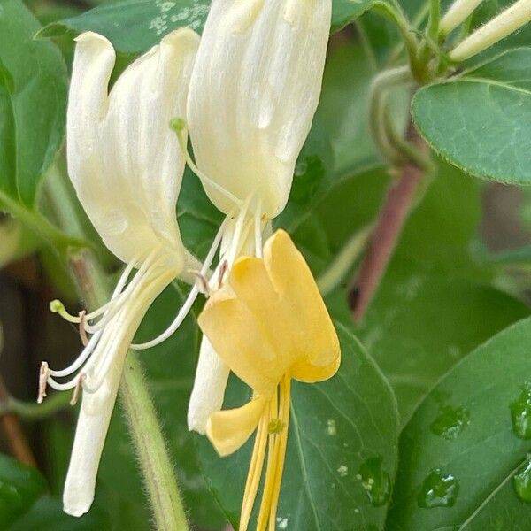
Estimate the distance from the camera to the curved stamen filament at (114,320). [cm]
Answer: 10.3
